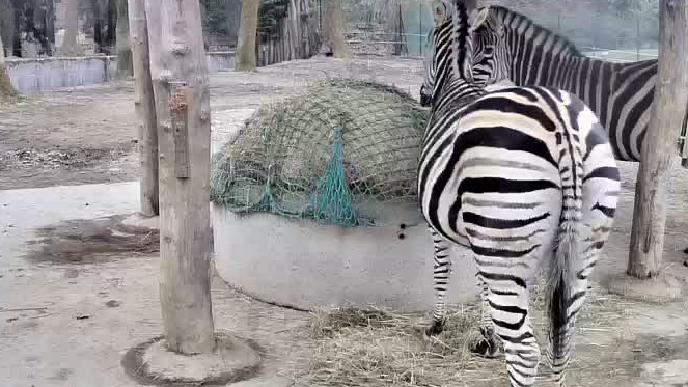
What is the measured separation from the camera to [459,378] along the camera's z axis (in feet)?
15.2

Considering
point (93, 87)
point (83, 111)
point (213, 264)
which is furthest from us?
point (93, 87)

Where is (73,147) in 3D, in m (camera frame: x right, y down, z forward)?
(-4.04, -0.68, 12.39)

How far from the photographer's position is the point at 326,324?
17.3 ft

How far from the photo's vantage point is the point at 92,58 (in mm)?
25297

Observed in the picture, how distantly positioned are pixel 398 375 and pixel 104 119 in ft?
37.4

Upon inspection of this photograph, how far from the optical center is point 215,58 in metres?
27.1

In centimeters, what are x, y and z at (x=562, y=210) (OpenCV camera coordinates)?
(93, 7, 363)

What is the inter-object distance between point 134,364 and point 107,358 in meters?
0.21

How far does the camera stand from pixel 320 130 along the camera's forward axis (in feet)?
19.2

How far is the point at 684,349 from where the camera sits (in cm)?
516

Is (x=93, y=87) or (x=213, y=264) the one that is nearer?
(x=213, y=264)

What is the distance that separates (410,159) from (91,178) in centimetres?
605

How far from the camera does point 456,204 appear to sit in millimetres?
3986

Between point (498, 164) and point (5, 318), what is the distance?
3.47 meters

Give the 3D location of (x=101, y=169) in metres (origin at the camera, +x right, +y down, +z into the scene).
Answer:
(-3.23, -0.32, 11.09)

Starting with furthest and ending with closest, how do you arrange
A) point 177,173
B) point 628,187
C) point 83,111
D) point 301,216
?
1. point 83,111
2. point 628,187
3. point 301,216
4. point 177,173

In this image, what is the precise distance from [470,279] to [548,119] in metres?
2.27

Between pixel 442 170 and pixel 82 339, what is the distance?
2477 mm

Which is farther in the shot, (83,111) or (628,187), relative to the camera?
(83,111)

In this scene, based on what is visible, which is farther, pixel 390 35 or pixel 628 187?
pixel 390 35

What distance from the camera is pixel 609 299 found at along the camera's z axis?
6.03m

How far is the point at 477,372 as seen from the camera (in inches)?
186
